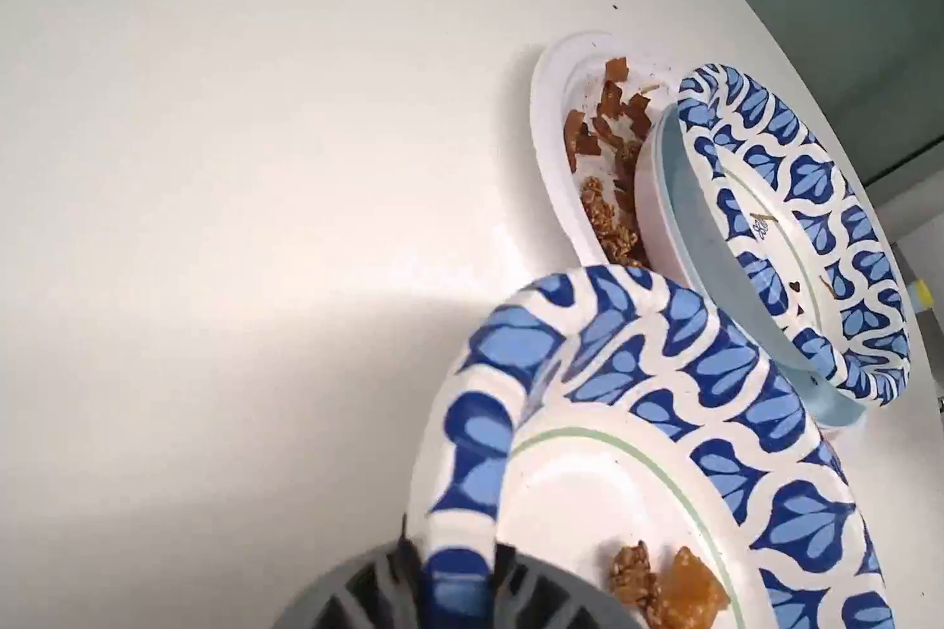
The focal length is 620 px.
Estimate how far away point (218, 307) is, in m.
0.17
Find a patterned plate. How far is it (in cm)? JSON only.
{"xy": [801, 236], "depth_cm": 35.1}
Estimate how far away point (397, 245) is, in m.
0.21
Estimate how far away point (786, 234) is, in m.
0.35
